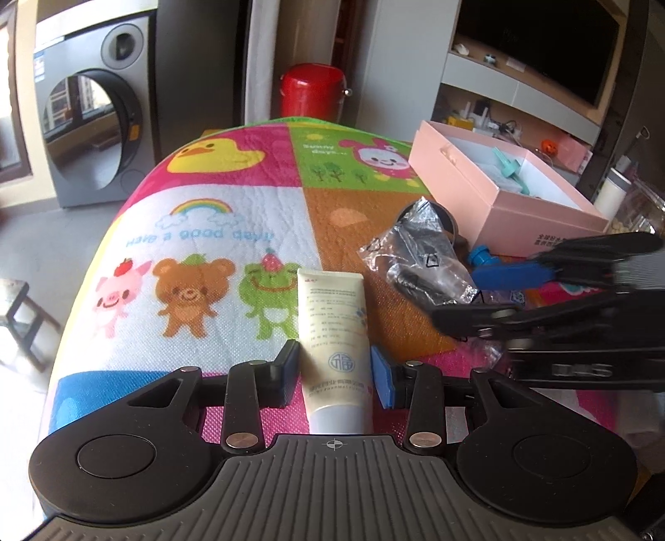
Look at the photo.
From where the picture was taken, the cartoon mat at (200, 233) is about 8.9 in away.
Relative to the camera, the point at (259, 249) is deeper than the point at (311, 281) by 2.0 in.
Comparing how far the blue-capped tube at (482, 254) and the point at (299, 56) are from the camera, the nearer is the blue-capped tube at (482, 254).
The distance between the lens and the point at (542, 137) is 80.9 in.
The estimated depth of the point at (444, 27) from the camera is 48.2 in.
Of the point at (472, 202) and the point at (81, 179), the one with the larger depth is the point at (81, 179).
